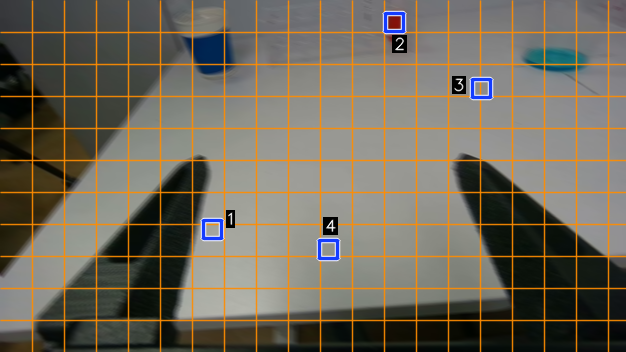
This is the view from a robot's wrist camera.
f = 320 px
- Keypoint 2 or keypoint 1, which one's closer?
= keypoint 1
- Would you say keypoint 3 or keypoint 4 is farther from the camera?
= keypoint 3
